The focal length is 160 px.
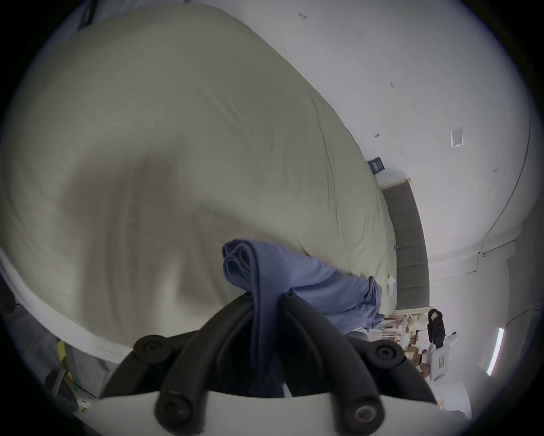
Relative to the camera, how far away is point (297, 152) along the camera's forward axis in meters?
0.34

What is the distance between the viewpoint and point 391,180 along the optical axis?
131.3cm

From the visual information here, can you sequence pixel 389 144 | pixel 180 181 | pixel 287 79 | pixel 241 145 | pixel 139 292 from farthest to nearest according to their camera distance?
1. pixel 389 144
2. pixel 287 79
3. pixel 241 145
4. pixel 180 181
5. pixel 139 292

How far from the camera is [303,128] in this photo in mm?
401

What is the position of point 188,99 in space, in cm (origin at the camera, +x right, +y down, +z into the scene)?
(-12.7, -18.2, 17.9)

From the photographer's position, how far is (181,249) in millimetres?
147

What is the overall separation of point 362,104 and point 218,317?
1.26m

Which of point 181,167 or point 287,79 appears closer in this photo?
point 181,167

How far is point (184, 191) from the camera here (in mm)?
162

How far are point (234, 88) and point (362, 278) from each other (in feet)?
2.09

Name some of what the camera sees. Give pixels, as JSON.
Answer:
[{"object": "shirt", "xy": [264, 274]}]

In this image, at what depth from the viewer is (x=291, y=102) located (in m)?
0.41

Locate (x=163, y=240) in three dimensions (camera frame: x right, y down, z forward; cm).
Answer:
(-10.9, 2.2, 13.7)

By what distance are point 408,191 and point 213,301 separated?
1680 millimetres

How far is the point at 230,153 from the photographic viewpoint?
0.22 metres

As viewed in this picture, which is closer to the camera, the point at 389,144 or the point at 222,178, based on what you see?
the point at 222,178

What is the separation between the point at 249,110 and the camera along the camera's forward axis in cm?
26.5

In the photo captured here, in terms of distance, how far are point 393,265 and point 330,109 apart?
1133 mm
